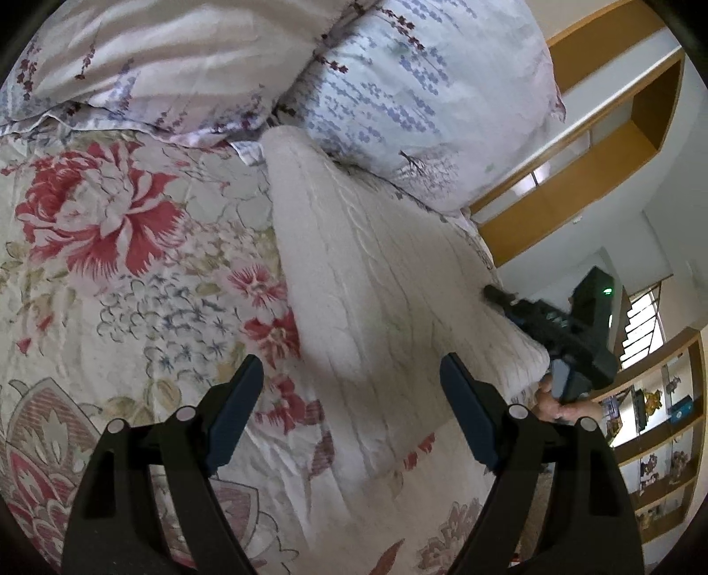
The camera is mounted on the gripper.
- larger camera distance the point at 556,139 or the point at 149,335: the point at 556,139
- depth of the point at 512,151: 36 cm
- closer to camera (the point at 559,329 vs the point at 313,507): the point at 313,507
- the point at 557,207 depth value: 123 cm
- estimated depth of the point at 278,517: 10 cm
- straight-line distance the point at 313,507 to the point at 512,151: 52 cm
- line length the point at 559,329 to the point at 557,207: 156 cm
